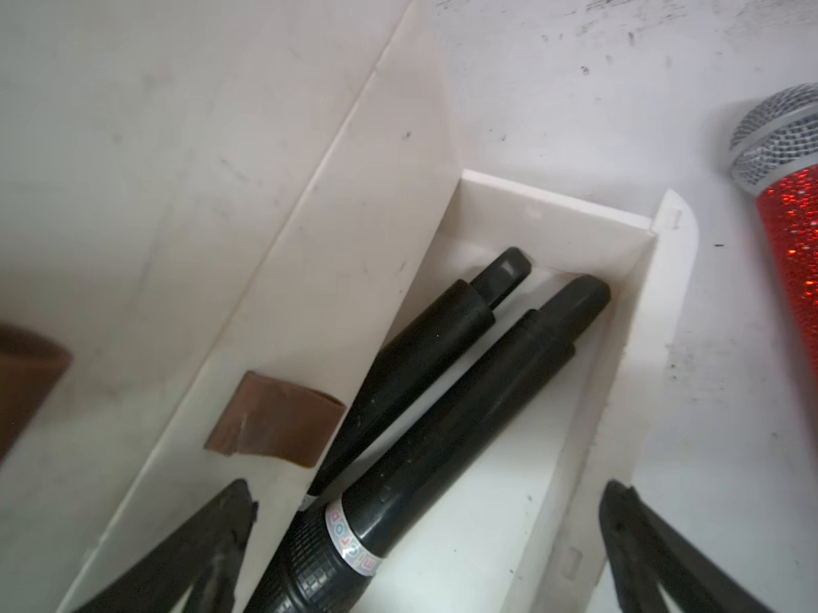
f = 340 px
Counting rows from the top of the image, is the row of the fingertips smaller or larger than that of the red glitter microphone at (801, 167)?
The row number is larger for the fingertips.
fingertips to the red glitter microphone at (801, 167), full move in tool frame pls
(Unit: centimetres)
17.8 cm to the right, 7.0 cm up and 11.1 cm forward in the hand's frame.
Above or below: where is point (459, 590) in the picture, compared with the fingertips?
Point (459, 590) appears below the fingertips in the picture.
